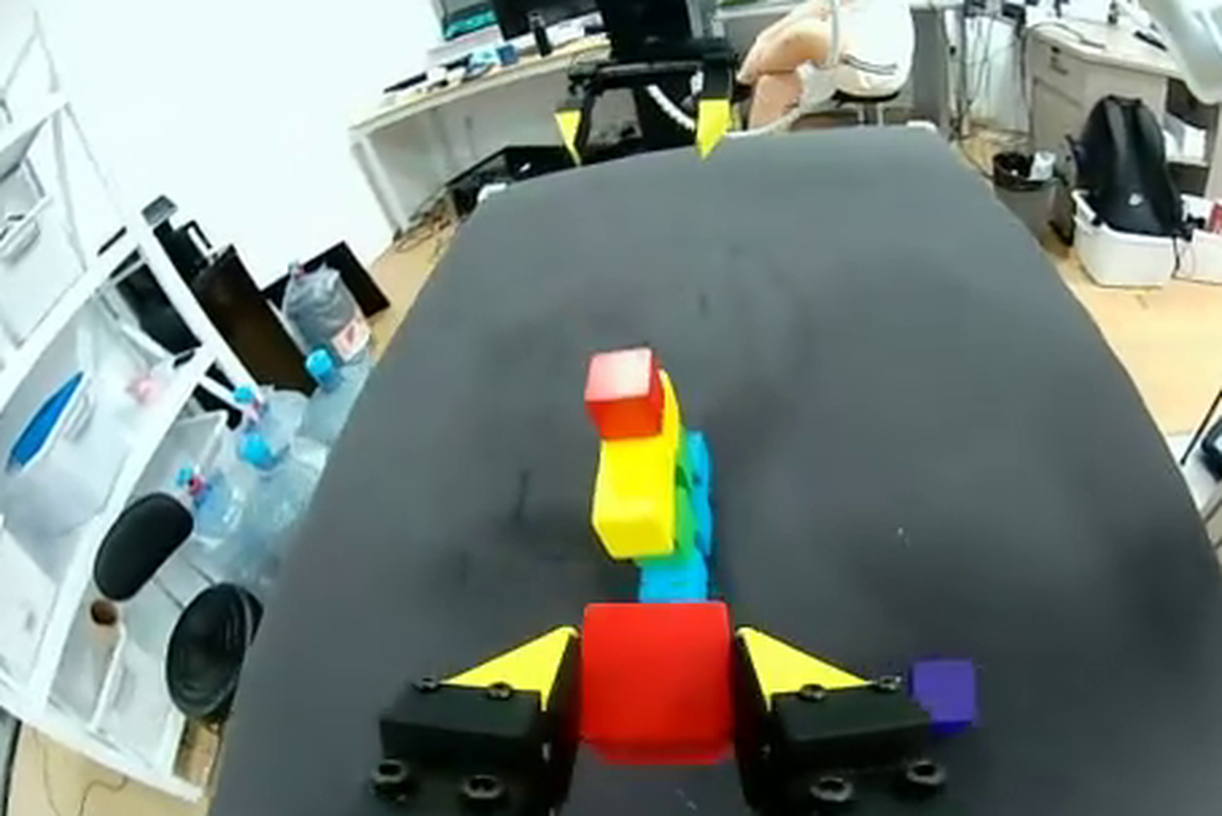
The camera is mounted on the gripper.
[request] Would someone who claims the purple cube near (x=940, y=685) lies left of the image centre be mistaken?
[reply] Yes.
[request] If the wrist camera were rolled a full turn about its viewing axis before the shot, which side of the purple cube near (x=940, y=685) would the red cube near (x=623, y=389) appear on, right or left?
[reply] Left.
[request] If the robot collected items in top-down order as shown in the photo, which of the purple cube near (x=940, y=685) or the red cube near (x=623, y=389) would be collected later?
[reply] The purple cube.
